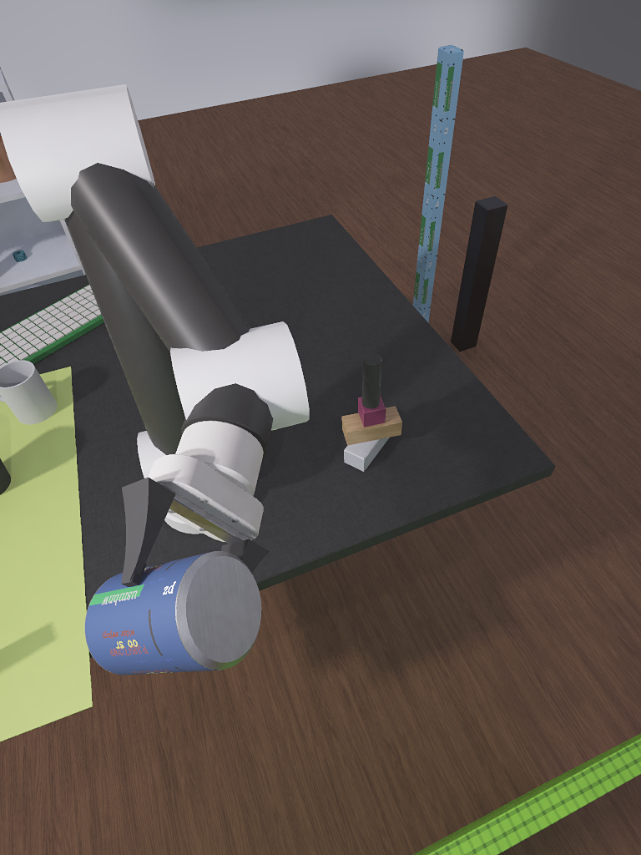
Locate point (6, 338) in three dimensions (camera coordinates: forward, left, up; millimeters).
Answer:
(1028, 620, 175)

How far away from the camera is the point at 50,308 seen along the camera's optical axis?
1088mm

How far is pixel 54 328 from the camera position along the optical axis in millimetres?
1042

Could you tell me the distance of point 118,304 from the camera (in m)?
0.539

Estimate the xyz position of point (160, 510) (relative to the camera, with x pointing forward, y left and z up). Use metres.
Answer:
(0.371, 0.114, -0.059)

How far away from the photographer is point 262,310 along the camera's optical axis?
3.534ft

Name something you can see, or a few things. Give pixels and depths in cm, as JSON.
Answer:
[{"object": "cube", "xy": [371, 414], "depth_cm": 75.2}]

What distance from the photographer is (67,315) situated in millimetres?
1074

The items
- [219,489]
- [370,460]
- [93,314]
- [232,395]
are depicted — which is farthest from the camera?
[93,314]

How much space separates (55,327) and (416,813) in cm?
134.1

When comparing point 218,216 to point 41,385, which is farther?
point 218,216

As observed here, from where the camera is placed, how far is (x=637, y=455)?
1.841 meters

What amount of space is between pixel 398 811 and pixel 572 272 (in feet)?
7.899

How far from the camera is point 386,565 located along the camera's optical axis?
5.301 feet

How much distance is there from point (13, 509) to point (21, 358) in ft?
1.124

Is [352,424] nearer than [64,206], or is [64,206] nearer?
[64,206]

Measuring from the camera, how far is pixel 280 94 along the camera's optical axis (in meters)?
4.558

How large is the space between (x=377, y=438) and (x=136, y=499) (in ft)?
1.550
